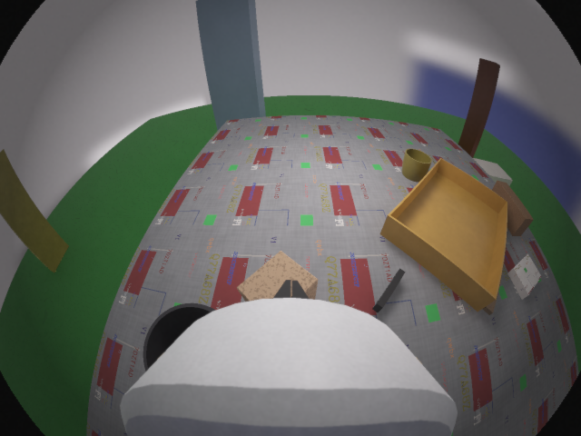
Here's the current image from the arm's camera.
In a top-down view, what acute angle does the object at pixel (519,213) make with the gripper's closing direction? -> 85°.
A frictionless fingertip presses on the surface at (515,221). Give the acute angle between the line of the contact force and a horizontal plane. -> 0°.
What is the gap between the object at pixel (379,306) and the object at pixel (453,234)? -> 0.056 m.
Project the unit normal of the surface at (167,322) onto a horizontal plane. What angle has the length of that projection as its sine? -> 89°.
